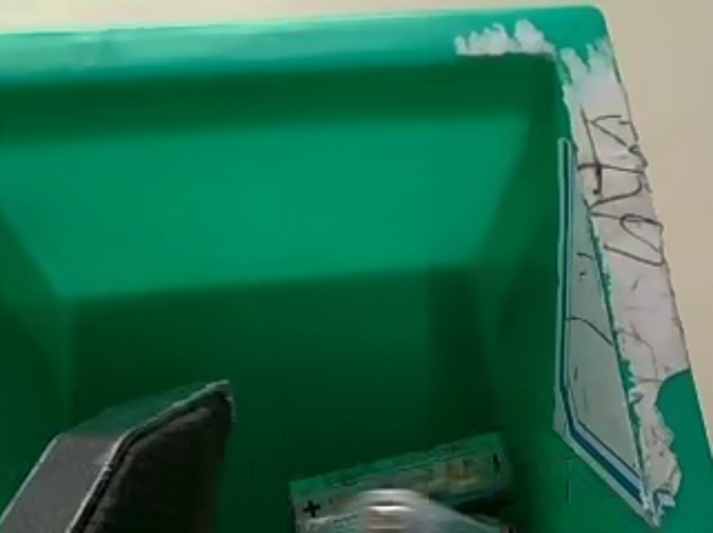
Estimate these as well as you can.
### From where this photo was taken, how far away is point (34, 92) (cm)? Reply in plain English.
It's roughly 14.8 centimetres from the lens.

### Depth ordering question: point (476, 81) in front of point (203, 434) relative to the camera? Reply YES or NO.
NO

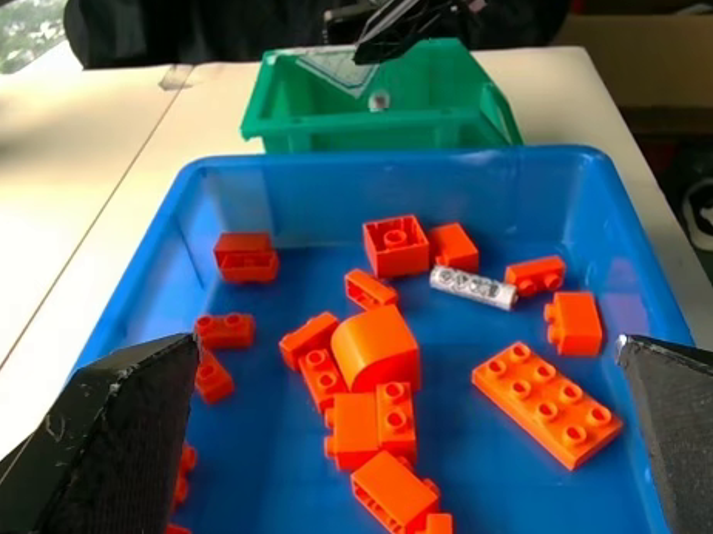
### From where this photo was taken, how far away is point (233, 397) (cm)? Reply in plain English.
It's roughly 28.3 centimetres from the lens.

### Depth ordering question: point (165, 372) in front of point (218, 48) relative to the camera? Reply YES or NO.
YES

